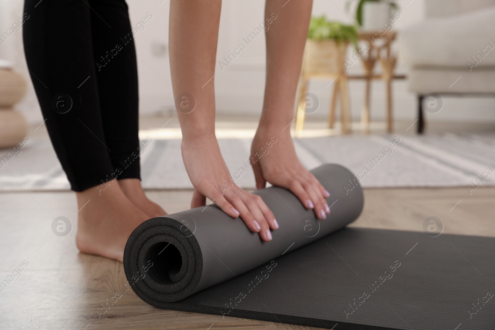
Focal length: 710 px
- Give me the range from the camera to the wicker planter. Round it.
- 3.2 m
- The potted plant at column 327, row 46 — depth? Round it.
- 3.1 m
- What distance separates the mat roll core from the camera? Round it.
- 1.4 m
